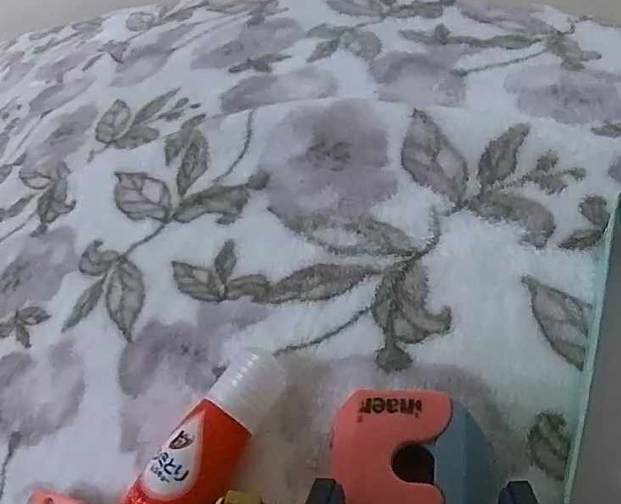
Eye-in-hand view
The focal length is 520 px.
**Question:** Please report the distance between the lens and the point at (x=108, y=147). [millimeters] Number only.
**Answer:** 295

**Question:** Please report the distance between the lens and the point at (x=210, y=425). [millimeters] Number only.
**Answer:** 146

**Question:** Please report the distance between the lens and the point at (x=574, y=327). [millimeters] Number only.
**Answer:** 156

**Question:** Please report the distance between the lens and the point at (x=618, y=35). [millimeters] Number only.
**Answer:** 265

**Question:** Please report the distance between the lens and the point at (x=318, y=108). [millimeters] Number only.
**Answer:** 250

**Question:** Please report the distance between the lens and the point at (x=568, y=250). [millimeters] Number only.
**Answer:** 176

